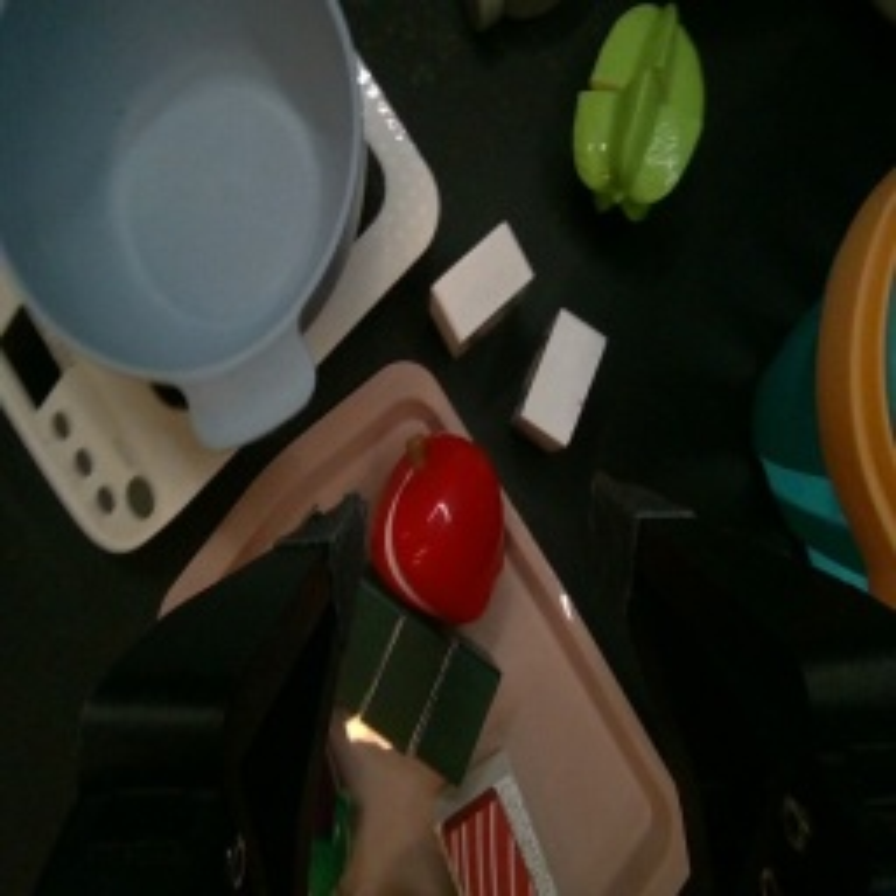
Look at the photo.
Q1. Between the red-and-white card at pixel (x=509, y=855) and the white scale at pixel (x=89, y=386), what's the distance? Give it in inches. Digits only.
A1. 9

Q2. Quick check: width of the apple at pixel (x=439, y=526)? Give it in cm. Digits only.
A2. 5

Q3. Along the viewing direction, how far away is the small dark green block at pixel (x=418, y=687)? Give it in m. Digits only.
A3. 0.21

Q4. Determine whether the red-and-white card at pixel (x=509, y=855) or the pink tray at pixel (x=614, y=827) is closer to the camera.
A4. red-and-white card

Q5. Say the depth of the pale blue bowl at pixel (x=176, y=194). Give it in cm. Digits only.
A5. 21

